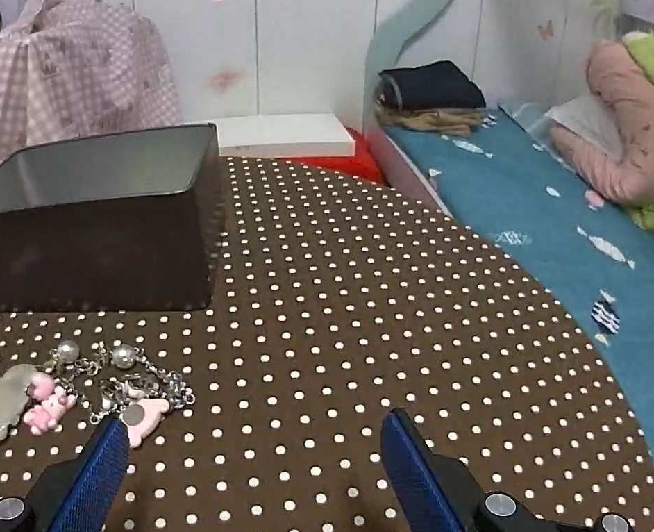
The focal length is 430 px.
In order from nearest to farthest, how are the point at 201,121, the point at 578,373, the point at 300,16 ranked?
the point at 578,373 < the point at 300,16 < the point at 201,121

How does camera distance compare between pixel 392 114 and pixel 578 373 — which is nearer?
pixel 578 373

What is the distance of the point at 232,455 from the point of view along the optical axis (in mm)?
153

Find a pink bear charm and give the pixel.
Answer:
(46, 410)

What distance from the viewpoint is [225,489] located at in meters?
0.140

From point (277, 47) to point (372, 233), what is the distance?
4.268 ft

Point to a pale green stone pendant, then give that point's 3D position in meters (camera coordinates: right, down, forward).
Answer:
[1, 402], at (-0.145, 0.059, 0.145)

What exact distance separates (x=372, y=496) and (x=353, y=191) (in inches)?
9.18

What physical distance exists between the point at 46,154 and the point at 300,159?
106.5cm

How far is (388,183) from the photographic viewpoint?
1.368 metres

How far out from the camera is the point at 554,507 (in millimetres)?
139

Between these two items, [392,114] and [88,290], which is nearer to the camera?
[88,290]

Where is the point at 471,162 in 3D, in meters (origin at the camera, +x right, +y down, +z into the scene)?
(0.411, -0.294, 1.137)

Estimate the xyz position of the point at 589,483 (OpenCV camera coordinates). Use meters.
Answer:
(0.122, 0.089, 0.147)

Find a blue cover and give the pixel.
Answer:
(640, 298)

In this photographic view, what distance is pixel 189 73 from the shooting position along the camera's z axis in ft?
4.375

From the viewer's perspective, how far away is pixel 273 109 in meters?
1.477

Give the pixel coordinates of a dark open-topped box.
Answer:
(91, 228)

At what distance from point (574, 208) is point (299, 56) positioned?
998 mm

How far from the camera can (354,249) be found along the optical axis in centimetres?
26.7

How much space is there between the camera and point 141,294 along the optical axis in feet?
0.673
